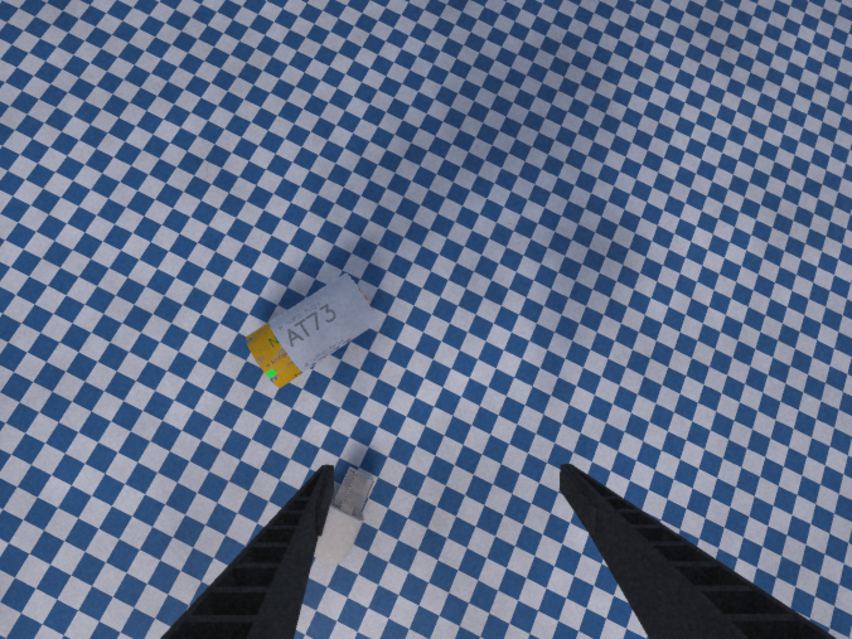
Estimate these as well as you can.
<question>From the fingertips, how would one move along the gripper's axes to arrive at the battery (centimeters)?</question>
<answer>Left by 5.3 centimeters; up by 5.1 centimeters; forward by 1.9 centimeters</answer>
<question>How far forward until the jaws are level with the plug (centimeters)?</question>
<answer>1.1 centimeters</answer>
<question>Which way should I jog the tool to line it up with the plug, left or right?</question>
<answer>Left</answer>
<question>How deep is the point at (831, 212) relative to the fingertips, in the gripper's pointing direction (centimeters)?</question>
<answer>8.4 centimeters</answer>
